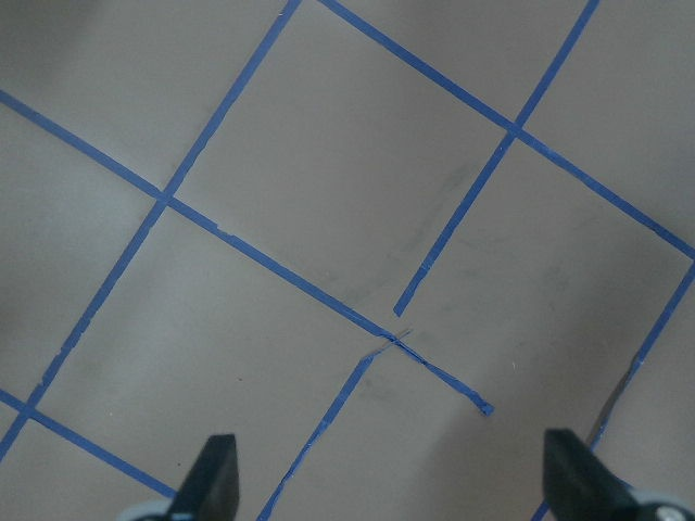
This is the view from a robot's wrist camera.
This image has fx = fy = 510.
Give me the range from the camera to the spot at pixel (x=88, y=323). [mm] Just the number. 475
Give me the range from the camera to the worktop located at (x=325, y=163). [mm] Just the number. 484
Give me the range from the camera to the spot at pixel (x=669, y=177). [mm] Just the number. 510
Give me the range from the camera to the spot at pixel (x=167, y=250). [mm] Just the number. 477
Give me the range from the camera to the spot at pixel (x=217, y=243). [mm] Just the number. 480
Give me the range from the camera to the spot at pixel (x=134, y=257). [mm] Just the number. 475
